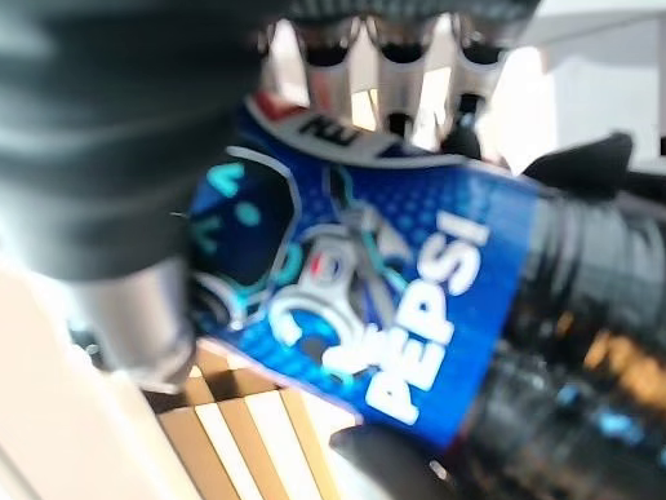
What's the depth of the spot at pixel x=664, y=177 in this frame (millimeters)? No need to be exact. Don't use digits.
one hundred nine millimetres
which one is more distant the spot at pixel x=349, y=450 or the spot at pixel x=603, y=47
the spot at pixel x=603, y=47
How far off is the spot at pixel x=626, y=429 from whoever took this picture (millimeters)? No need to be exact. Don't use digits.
seventy-five millimetres
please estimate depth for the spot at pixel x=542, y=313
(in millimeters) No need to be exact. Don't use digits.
eighty-one millimetres
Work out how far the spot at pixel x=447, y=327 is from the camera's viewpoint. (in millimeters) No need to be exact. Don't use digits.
eighty-five millimetres
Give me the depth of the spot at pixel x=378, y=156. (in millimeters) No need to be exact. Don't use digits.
ninety-eight millimetres
